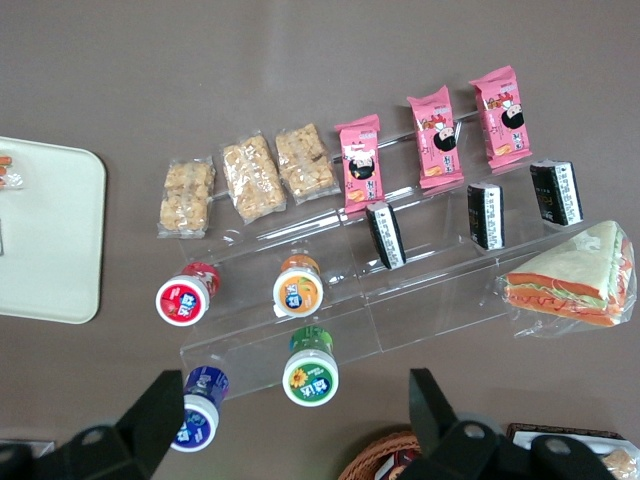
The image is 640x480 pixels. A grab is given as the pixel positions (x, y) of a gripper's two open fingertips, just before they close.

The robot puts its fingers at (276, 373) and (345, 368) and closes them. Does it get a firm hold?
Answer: Yes

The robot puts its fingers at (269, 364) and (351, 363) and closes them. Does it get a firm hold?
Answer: Yes

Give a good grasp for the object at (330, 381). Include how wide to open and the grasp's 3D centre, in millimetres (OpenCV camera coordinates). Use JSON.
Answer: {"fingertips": [[275, 366], [345, 366]], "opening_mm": 74, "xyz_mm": [-15, 133, 406]}

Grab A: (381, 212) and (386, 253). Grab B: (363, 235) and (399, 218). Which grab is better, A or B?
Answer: B

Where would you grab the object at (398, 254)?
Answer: [[364, 239], [403, 226]]

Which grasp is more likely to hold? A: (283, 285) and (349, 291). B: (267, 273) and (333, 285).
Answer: B

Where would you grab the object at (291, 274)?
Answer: [[267, 282], [330, 289]]

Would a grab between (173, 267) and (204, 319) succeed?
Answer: Yes

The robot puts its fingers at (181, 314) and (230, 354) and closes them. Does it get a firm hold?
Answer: No

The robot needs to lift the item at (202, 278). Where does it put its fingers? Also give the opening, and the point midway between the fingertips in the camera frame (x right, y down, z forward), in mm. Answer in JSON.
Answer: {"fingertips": [[165, 271], [213, 315]], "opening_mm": 76, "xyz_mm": [-158, 62, 450]}

